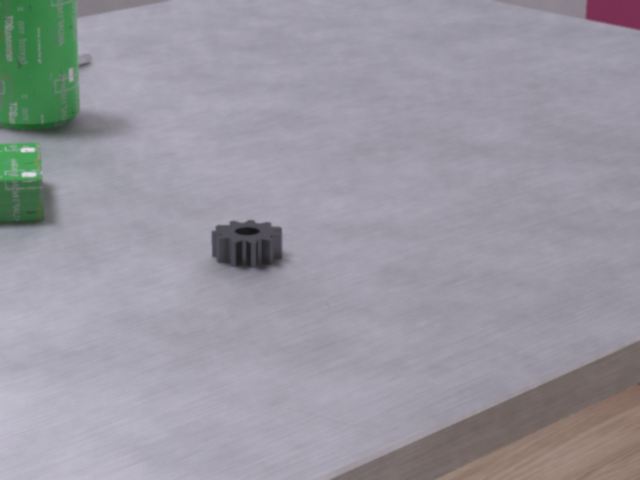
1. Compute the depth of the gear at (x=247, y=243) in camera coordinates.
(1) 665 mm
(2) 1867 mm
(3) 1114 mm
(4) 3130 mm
3
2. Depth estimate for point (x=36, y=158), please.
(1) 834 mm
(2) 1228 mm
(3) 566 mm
2
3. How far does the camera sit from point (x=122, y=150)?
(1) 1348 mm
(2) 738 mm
1
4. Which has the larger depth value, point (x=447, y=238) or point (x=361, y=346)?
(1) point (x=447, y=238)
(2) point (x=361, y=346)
1
